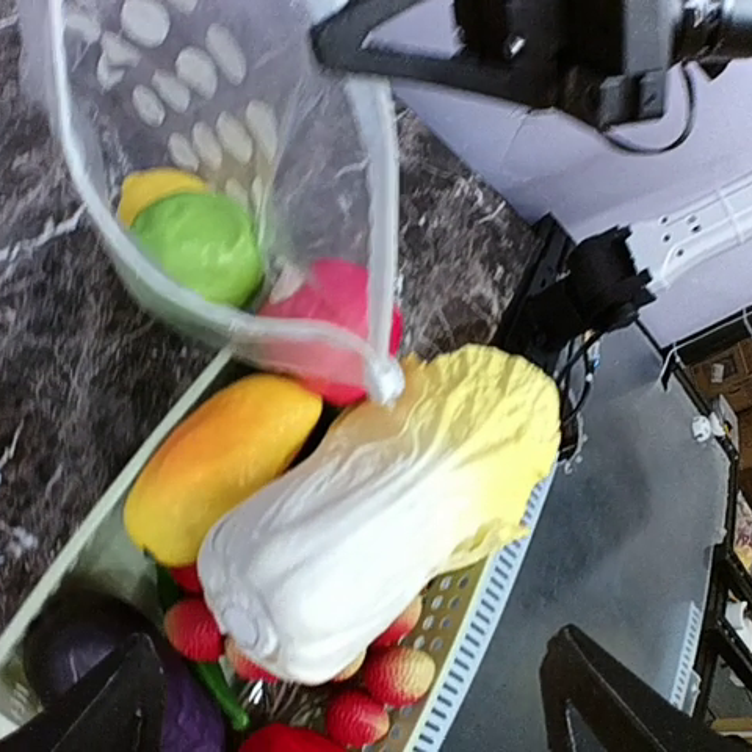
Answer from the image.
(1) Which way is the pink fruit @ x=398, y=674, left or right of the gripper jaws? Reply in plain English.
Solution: From what I can see, right.
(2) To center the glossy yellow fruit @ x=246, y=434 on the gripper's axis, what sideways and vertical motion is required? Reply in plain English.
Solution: Shift 0.047 m to the left and 0.035 m down.
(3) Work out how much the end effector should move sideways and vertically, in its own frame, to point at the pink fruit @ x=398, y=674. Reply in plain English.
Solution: The alignment correction needed for the pink fruit @ x=398, y=674 in the tool frame is 0.027 m to the right and 0.161 m down.
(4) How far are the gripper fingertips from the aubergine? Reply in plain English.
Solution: Roughly 0.173 m.
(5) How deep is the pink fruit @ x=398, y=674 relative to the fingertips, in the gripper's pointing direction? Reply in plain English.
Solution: Estimated 0.107 m.
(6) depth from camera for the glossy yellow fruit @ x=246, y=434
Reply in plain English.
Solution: It's about 0.242 m away.
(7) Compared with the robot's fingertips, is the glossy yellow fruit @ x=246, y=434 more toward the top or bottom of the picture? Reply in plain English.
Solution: The glossy yellow fruit @ x=246, y=434 is closer to the top edge than the robot's fingertips.
